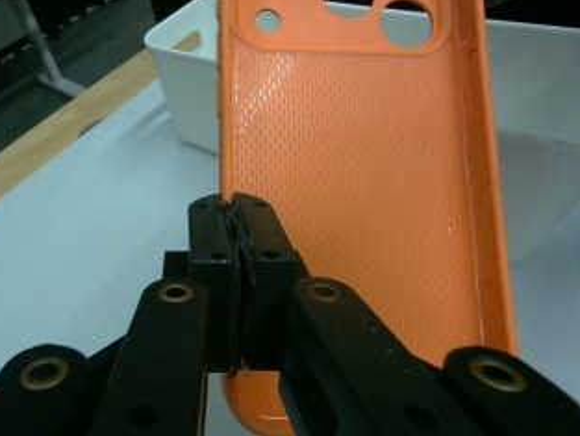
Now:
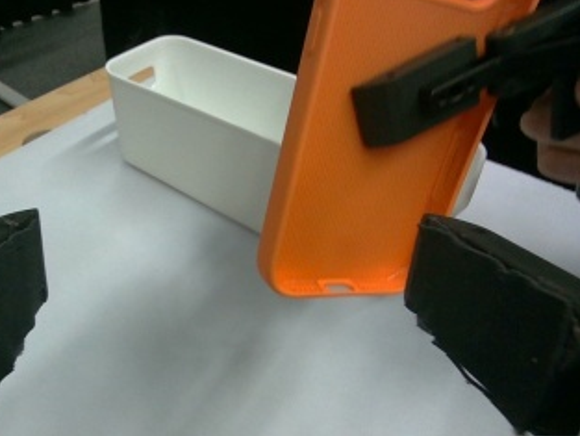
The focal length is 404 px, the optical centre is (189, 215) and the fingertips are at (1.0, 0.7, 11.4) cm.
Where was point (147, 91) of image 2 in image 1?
[193, 58]
